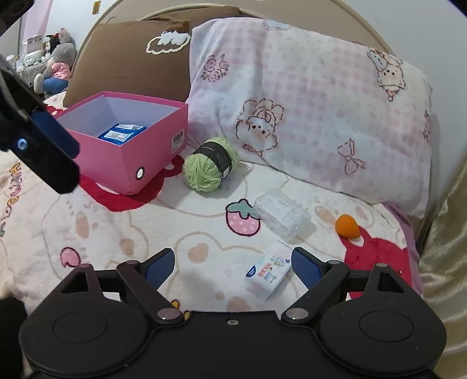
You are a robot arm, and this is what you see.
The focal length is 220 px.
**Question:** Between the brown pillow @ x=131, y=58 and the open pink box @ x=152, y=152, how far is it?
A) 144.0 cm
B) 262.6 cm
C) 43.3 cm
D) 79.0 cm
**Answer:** C

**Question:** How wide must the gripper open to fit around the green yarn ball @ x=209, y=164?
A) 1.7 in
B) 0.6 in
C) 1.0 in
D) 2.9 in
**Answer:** D

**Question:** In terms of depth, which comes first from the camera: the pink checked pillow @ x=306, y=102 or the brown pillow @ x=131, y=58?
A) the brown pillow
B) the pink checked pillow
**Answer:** B

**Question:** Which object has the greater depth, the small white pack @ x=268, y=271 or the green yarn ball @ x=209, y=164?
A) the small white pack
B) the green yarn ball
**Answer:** B

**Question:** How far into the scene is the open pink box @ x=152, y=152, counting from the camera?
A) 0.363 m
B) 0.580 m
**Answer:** A

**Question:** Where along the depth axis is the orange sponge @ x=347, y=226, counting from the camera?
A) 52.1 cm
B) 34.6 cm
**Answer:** B

